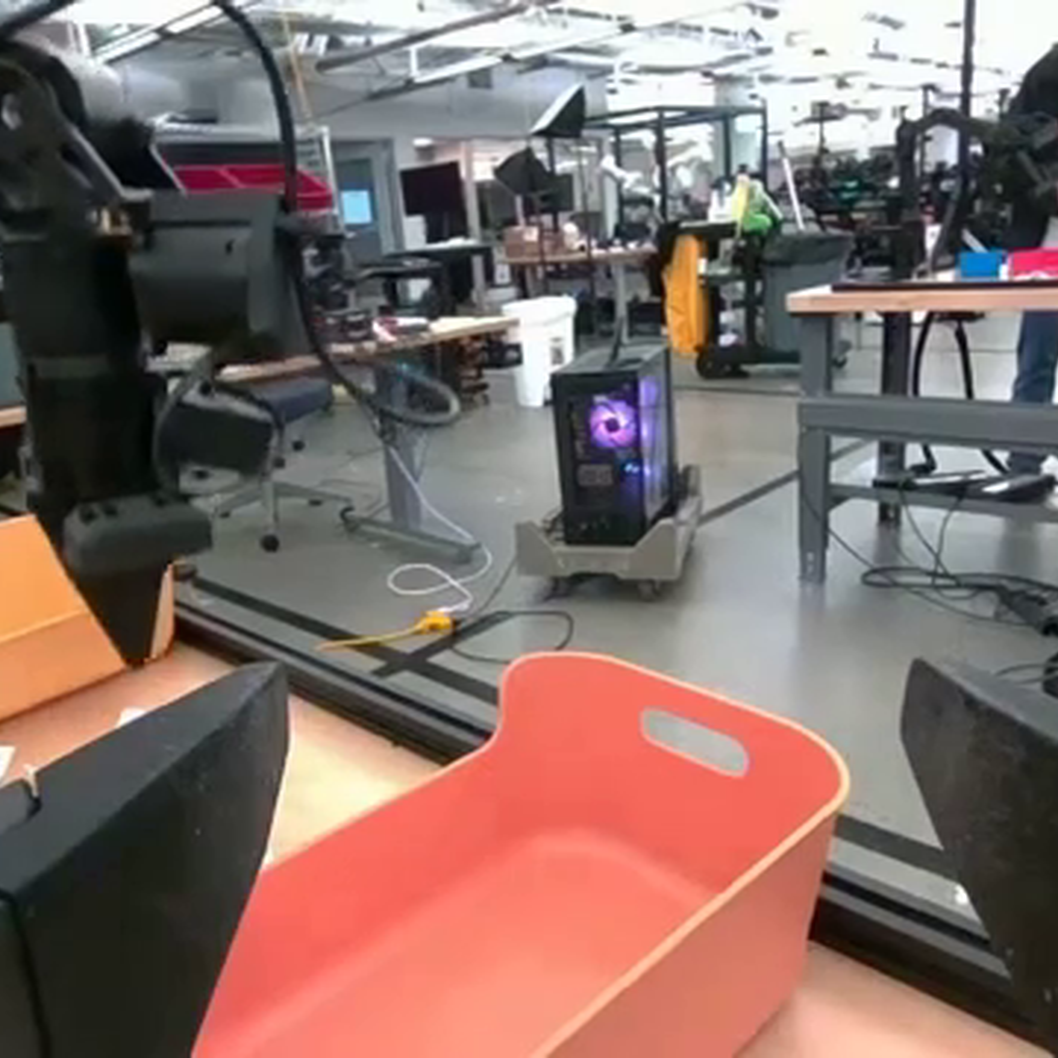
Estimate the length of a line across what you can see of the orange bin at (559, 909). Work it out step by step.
True span ≈ 16.5 cm
Opposite edges: (292, 856), (824, 856)
Span in pixels = 824 − 292 = 532 px
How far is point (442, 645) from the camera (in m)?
2.438
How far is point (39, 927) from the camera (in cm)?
6.1
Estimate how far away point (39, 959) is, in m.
0.061
